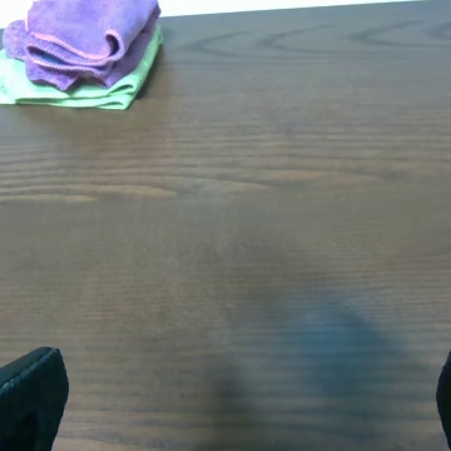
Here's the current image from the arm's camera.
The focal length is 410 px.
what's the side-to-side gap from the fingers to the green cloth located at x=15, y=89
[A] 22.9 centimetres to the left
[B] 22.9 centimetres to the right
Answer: A
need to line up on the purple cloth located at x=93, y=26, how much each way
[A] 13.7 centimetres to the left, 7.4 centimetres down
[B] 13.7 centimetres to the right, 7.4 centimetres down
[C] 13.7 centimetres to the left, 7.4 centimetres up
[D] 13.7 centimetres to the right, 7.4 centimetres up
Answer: C
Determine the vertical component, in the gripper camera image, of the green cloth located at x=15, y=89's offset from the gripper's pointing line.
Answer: 1.9 centimetres up
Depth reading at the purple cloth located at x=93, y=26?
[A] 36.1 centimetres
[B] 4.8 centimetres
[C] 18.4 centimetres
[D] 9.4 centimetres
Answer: A
